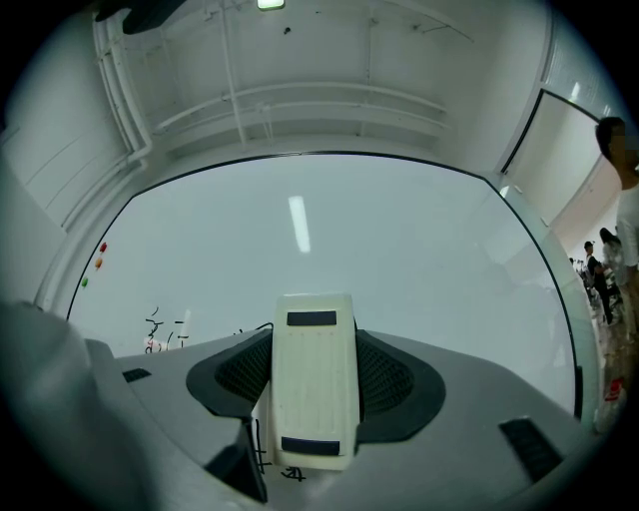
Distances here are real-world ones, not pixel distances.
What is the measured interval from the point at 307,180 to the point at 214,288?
20.9cm

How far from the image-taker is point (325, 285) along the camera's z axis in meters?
0.134

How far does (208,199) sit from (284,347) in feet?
0.890

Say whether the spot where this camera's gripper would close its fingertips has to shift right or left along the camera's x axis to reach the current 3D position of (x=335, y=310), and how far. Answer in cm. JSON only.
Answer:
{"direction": "right", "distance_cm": 2.0}

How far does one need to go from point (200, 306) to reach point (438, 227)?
0.301m

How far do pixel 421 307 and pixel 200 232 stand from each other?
0.279 meters

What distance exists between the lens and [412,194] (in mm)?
214

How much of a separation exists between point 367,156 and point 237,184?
0.928 feet

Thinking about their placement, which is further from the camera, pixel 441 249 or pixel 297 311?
pixel 441 249

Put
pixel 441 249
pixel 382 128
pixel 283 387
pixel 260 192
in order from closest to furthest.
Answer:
pixel 283 387 < pixel 441 249 < pixel 260 192 < pixel 382 128

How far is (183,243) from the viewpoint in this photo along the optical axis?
170mm

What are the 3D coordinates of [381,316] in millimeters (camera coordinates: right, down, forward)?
(54, 50, 117)

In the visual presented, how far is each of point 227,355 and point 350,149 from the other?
174.7 cm

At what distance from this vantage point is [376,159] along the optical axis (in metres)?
0.289

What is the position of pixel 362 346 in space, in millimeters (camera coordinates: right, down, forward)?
(29, 58, 88)

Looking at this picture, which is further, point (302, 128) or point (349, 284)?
point (302, 128)

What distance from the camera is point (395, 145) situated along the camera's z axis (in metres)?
1.524

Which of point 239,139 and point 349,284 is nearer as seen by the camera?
point 349,284

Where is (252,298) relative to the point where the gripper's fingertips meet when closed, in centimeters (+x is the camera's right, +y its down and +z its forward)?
(-5.3, -1.5, 2.2)

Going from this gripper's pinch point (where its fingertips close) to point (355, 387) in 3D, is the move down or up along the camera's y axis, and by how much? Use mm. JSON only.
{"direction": "down", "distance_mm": 31}

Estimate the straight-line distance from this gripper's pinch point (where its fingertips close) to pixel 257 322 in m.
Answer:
0.046

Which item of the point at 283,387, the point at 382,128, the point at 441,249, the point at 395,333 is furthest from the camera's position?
the point at 382,128

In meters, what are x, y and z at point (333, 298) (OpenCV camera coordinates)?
(0.012, 0.031, 0.107)

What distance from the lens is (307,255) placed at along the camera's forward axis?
153mm

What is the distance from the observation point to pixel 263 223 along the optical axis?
18.1cm

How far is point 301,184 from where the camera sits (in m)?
0.229

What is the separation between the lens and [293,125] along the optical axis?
149.1 cm
